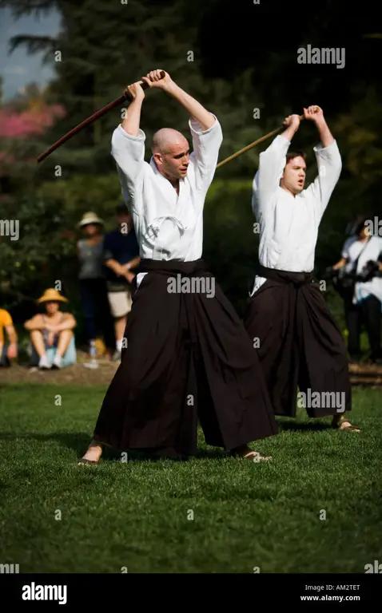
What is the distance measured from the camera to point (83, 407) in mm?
10984

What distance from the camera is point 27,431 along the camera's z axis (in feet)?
29.9

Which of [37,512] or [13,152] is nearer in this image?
[37,512]

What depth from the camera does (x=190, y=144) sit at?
17.6m

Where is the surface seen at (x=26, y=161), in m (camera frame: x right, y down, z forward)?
(-3.39, -2.99, 24.05)

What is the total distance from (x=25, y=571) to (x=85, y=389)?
26.1ft

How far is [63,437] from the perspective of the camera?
28.0 ft

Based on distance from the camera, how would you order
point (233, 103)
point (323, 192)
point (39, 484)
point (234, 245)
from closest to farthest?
point (39, 484), point (323, 192), point (234, 245), point (233, 103)

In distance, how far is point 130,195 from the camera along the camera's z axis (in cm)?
682

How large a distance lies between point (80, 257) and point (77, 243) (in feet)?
3.18

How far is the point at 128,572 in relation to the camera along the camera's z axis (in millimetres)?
4672

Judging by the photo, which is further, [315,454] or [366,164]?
[366,164]

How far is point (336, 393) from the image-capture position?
28.4 feet

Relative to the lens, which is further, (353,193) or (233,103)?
(233,103)

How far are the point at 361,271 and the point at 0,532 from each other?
9106 mm

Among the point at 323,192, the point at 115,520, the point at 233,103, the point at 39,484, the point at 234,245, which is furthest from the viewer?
the point at 233,103

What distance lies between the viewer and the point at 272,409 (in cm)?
713

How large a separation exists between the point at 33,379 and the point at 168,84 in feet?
25.0

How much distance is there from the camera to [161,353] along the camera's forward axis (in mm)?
6922

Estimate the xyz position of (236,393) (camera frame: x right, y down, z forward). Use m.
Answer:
(0.28, 0.53, 7.03)

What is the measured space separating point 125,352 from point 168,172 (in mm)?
1103

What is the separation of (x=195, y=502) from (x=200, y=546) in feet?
2.67

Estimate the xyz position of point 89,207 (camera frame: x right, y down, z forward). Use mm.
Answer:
(-1698, -1658, 19594)
